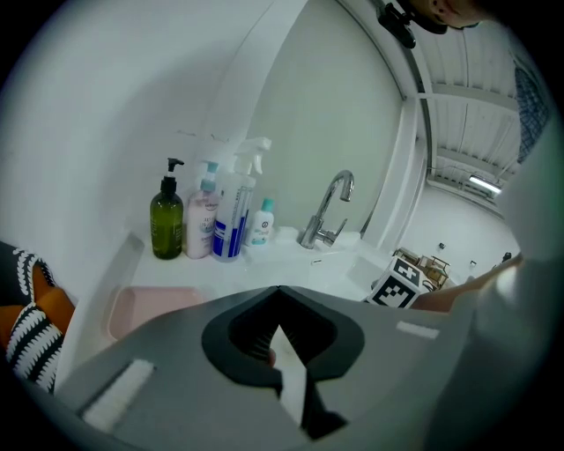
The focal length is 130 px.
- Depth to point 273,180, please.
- The camera sees point 273,180 at a depth of 546 mm.
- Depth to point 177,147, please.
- The camera sees point 177,147 at a depth of 213 mm.
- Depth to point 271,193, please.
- The camera sees point 271,193 at a depth of 568 mm.
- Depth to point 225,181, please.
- The camera sees point 225,181 at a depth of 220 mm.
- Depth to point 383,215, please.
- The camera sees point 383,215 at a depth of 1324 mm.
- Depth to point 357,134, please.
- The camera sees point 357,134 at a depth of 725 mm.
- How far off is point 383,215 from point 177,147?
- Measured point to point, point 177,147 and point 383,215 are 1808 mm apart.
